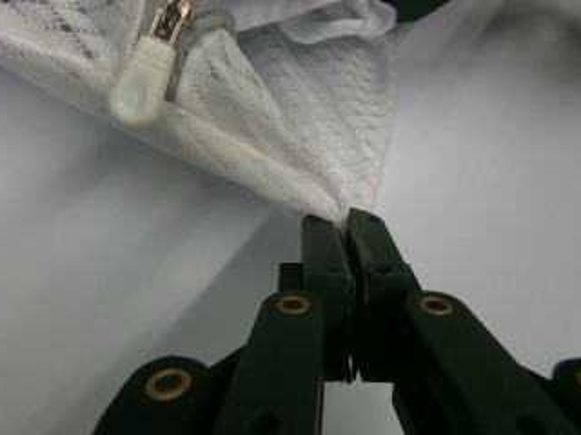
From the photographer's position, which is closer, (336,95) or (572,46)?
(336,95)

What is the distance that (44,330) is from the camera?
0.10 metres

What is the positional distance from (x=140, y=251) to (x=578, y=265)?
152 mm

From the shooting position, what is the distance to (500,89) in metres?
0.17

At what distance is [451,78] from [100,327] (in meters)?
0.16

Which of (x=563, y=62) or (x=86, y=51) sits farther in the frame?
(x=563, y=62)

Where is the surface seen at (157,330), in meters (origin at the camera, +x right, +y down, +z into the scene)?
(-0.035, 0.030, 0.104)

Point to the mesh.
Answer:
(320,116)

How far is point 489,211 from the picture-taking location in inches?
5.62

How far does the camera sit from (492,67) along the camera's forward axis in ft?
0.59

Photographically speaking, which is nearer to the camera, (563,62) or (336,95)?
(336,95)

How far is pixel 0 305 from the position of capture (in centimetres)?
9.9

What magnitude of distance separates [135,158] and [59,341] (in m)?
0.05

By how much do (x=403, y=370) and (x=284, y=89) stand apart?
92 millimetres

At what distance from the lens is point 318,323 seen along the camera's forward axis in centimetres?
6.3

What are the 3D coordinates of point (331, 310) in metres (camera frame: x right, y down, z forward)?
(0.008, 0.018, 0.075)

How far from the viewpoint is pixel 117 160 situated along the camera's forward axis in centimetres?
12.0

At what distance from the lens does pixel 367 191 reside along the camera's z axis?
0.405ft
